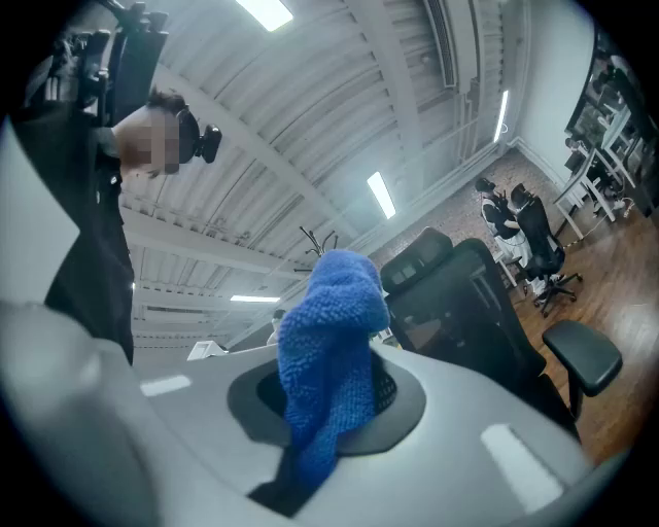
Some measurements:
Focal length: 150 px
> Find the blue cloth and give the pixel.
(324, 360)
